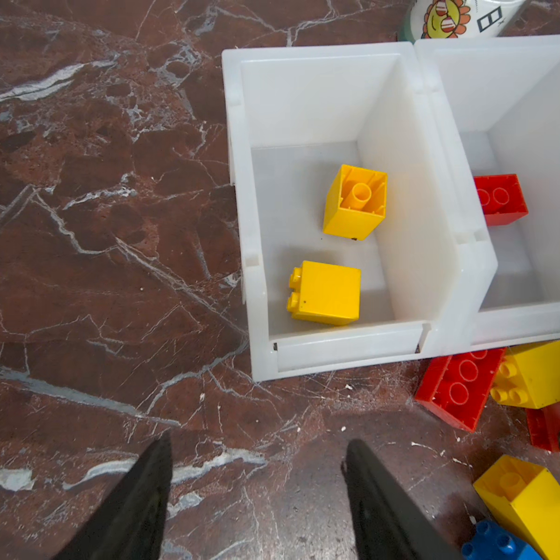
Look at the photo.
A point one quarter of the way from the yellow lego at (358, 193) toward the yellow block at (532, 508) lies on which side of the yellow lego at (358, 193), right or left?
=> Right
Assuming the lens faces north, is the yellow block at (532, 508) west or east of the yellow lego at (358, 193)?
=> East
If the gripper must move away from the long red lego at (454, 389), should it shift right or left in this view?
=> Left
